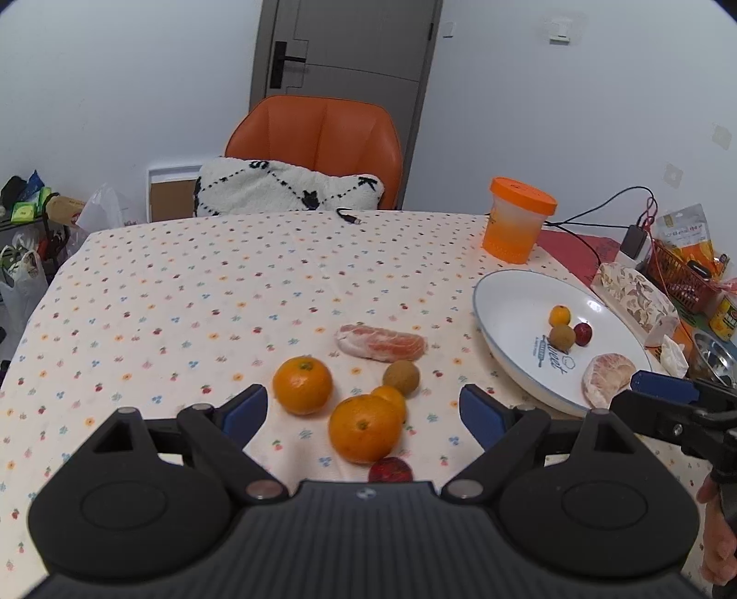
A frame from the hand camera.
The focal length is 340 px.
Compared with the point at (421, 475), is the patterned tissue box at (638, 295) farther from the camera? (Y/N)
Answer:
Y
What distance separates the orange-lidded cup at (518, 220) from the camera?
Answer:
about 43.0 cm
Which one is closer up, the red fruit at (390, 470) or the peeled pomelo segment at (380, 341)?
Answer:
the red fruit
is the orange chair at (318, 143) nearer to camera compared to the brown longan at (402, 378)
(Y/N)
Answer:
N
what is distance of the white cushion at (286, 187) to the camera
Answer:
about 78.0 cm
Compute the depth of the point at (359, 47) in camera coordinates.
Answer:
about 131.0 cm
